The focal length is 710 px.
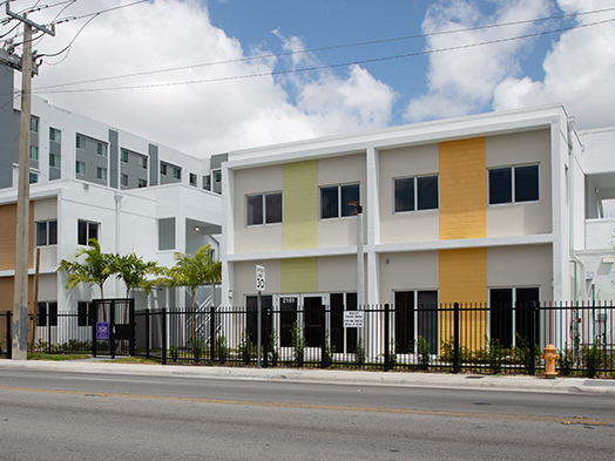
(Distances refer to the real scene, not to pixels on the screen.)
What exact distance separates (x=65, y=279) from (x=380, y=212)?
47.0 feet

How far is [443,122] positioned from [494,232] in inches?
163

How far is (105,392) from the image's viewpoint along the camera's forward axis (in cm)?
1375

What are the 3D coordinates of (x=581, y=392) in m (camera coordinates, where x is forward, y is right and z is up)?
(14.73, 5.55, -3.29)

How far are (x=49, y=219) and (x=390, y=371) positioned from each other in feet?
61.4

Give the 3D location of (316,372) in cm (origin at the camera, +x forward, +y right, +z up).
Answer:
(1886, 23, -378)

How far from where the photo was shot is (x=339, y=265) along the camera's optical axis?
82.4 feet

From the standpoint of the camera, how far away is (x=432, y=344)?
23255mm

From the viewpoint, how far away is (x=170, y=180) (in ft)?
255

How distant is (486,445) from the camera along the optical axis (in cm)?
819

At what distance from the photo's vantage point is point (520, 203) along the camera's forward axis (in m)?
22.6

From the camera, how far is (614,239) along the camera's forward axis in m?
28.0

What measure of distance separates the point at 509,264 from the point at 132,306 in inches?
498

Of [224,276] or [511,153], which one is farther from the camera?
[224,276]

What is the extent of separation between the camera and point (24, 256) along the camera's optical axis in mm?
24492

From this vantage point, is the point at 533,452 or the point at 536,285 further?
the point at 536,285

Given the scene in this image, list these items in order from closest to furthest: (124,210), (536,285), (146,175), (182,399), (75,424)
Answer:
(75,424)
(182,399)
(536,285)
(124,210)
(146,175)

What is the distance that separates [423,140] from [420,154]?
0.62m

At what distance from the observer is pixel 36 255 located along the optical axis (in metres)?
30.3

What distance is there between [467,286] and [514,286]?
1.44 meters

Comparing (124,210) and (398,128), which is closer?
(398,128)

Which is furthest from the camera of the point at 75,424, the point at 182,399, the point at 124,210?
the point at 124,210

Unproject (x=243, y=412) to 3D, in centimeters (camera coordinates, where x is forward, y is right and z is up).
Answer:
(1080, -98, -279)
